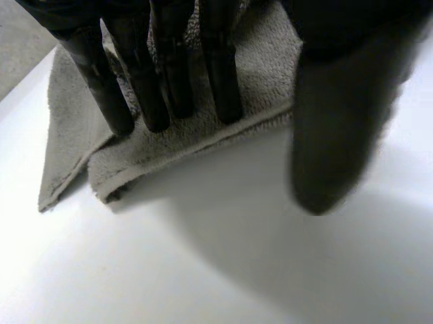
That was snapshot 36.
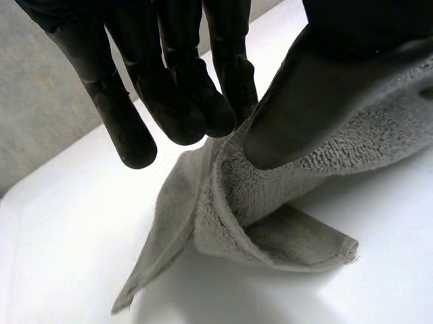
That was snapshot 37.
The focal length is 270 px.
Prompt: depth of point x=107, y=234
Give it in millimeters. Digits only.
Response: 372

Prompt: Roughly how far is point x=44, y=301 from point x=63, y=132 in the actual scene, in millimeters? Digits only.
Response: 445

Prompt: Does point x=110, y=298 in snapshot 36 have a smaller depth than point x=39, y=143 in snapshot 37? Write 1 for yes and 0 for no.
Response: 1

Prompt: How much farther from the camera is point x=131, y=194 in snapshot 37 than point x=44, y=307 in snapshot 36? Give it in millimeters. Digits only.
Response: 241

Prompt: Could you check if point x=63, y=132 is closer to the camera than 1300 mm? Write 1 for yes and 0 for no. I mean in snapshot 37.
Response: 1

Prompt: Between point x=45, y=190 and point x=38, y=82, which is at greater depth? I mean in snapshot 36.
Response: point x=38, y=82

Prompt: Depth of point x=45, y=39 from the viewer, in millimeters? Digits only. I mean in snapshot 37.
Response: 568

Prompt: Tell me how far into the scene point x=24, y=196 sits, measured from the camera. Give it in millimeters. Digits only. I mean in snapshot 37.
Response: 569

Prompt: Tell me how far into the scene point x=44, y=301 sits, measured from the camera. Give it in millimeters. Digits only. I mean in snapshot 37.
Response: 331

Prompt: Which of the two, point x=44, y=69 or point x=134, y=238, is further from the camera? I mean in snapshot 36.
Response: point x=44, y=69

